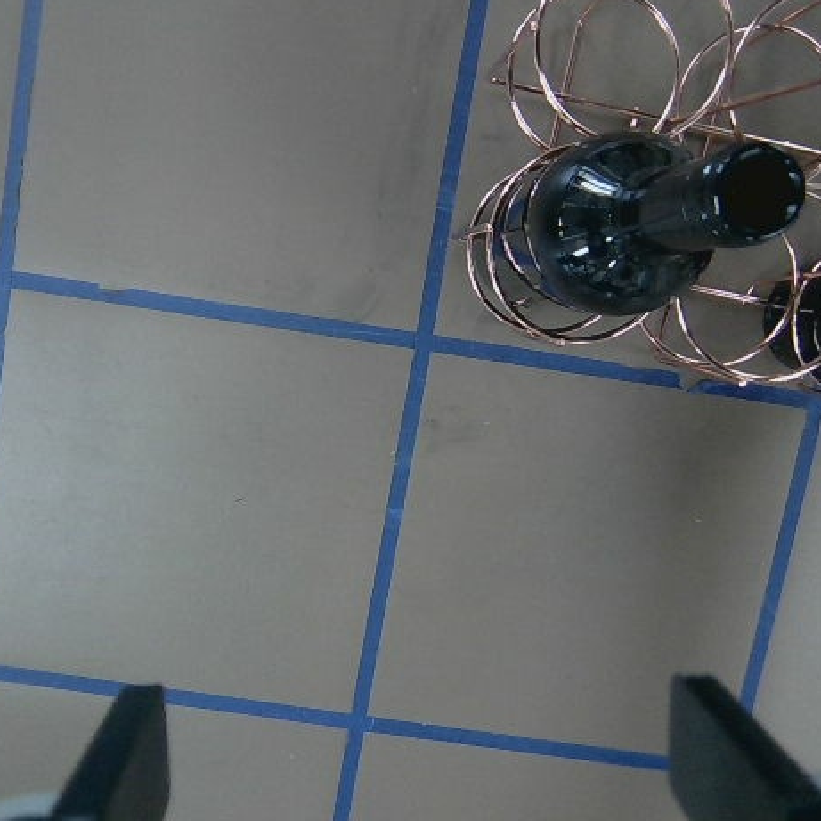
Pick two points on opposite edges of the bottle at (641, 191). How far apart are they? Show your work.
Physical size ≈ 6.4 cm
Opposite edges: (607, 136), (695, 278)
Size in the image = √((695 - 607)² + (278 - 136)²) = 167 px
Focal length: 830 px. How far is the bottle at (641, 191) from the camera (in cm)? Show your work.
Depth = focal length · physical size / size in the image = 830 · 6.4 / 167 = 31.8 cm
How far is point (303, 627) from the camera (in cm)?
50.1
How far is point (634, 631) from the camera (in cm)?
50.3
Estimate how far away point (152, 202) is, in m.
0.468
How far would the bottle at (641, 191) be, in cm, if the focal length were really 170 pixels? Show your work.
Depth = focal length · physical size / size in the image = 170 · 6.4 / 167 = 6.5 cm
